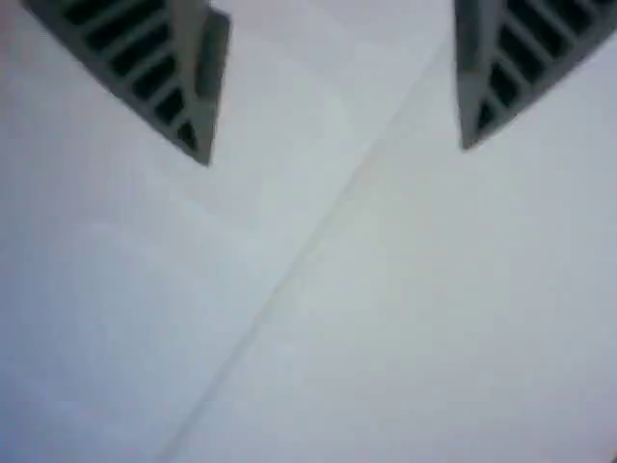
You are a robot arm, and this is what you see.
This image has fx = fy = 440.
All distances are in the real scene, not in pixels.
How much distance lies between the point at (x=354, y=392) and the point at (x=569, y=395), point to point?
0.137 m
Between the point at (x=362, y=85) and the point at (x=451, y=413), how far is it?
0.211 m
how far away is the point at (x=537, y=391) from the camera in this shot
0.278 m
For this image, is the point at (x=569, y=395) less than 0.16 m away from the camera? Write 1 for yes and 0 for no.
0
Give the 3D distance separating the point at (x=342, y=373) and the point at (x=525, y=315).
0.120 m
